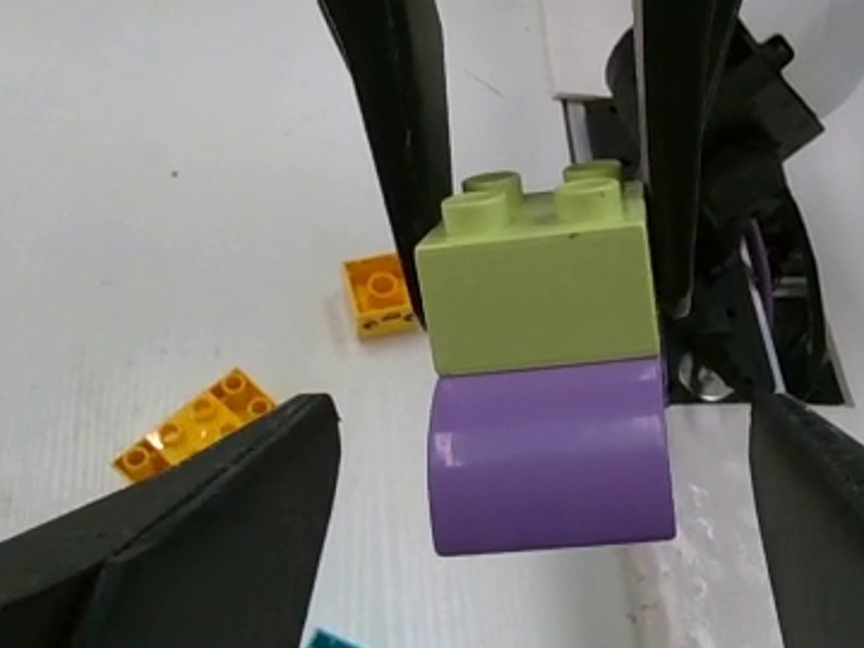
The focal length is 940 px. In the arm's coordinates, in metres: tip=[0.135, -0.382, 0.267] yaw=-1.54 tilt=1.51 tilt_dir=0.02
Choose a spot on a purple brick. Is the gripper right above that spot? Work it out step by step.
Purple brick: pixel (546, 454)
Spot straight below the gripper: (536, 413)
Error right in the picture ≈ -0.002 m
Error up in the picture ≈ -0.018 m
Picture right, in the arm's axes = (cos(yaw), sin(yaw)) = (cos(-1.54), sin(-1.54)) = (0.031, -1.000)
Picture up, in the arm's axes = (-sin(yaw), cos(yaw)) = (1.000, 0.031)
Move = error right × picture right + error up × picture up = -0.002 × (0.031, -1.000) + (-0.018) × (1.000, 0.031) = (-0.018, 0.001) m
Target = tip + move = (0.135, -0.382) + (-0.018, 0.001) = (0.117, -0.381) m
Length of the move = √((-0.018)² + 0.001²) = 0.018 m
Lined up (within 0.02 m)? 0.018 < 0.02, so yes
